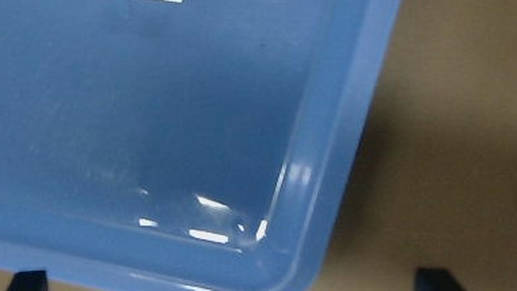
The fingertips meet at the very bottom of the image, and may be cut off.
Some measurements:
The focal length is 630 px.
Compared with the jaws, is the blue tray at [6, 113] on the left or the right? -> left
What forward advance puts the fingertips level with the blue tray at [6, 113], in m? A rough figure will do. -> 0.21 metres
